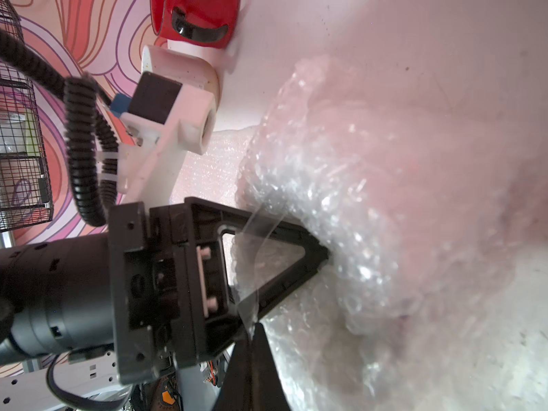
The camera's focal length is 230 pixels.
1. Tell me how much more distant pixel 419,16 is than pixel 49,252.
2.3 centimetres
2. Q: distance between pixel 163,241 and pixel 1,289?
7.7 centimetres
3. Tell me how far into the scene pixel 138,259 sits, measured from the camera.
9.6 centimetres
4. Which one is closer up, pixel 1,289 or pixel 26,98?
pixel 1,289
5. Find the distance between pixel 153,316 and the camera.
9.7 centimetres
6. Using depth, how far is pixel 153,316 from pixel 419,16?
19.8 centimetres
